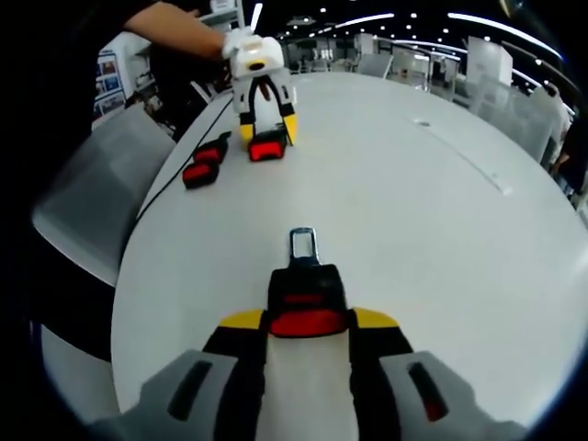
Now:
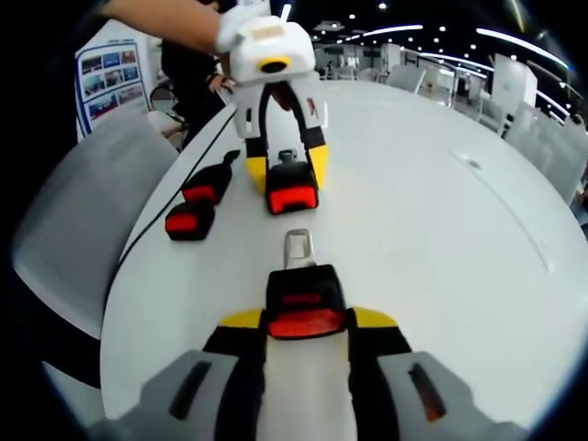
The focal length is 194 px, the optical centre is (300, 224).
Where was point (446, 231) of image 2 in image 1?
[393, 161]
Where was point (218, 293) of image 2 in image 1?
[228, 208]
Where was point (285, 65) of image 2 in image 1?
[264, 65]
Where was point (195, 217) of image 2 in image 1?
[207, 166]
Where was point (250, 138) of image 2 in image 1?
[243, 112]
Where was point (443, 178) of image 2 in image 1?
[394, 133]
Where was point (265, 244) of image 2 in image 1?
[259, 178]
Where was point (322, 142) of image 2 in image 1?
[292, 112]
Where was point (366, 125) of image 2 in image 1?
[332, 105]
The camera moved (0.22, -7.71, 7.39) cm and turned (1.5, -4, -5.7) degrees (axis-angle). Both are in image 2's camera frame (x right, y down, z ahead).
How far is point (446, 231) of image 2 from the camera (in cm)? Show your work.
Match in image 1: (393, 161)
Lens distortion: too large to triangulate
Depth ≈ 16.4 cm
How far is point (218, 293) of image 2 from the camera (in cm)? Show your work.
Match in image 1: (228, 208)
Lens distortion: too large to triangulate
Depth ≈ 14.3 cm
